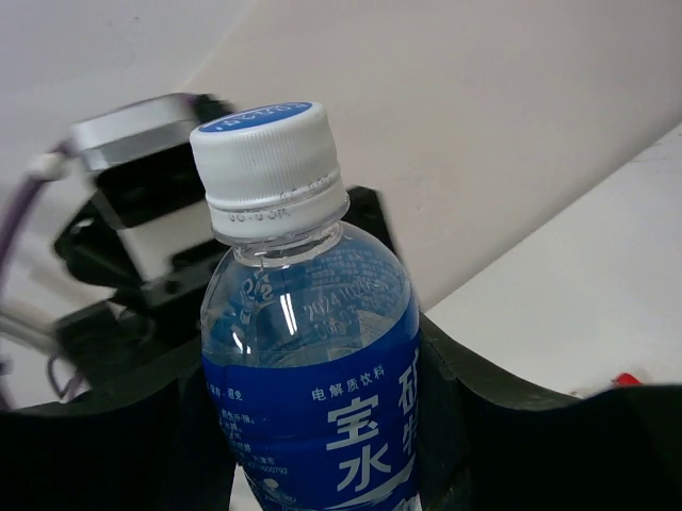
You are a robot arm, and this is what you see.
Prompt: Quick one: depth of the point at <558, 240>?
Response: Around 67.5 cm.

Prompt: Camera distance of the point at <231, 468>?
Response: Around 11.1 cm.

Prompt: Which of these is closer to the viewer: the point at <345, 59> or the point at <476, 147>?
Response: The point at <345, 59>.

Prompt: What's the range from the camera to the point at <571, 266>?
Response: Around 63.1 cm.

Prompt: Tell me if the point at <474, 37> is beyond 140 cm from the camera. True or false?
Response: False.

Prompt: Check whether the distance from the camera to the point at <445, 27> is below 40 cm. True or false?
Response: False.

